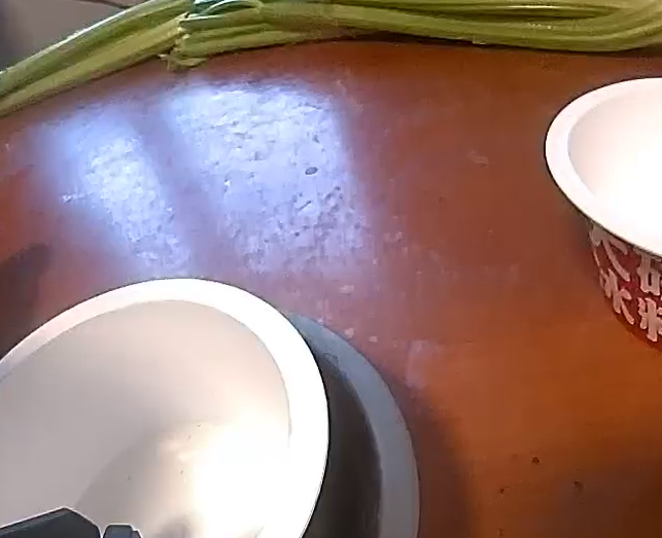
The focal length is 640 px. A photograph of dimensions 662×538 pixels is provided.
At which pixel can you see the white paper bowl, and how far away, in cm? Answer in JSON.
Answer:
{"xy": [122, 439], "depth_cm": 17.4}

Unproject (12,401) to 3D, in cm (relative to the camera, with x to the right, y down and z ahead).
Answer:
(-8.9, 3.6, 15.9)

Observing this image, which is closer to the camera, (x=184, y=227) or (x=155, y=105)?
(x=184, y=227)

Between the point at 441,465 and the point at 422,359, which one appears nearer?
the point at 441,465

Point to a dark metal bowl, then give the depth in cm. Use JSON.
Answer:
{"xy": [352, 459], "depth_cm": 13.5}

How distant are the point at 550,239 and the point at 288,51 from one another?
0.30 m

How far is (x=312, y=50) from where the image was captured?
0.46 meters

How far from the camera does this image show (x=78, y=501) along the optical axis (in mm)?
165

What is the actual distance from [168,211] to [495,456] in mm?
224

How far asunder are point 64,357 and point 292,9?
1.198 feet

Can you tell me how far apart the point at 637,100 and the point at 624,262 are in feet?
0.25

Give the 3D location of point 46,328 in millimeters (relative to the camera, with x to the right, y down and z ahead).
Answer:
(-80, 16, 167)

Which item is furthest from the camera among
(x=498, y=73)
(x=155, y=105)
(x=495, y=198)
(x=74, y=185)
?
(x=155, y=105)

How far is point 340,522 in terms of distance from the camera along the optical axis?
122 mm

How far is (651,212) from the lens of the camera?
0.704ft

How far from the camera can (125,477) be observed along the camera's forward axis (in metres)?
0.17

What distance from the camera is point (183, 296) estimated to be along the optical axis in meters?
0.16

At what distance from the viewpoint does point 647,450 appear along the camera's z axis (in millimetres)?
165

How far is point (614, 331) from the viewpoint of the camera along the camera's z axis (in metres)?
0.20
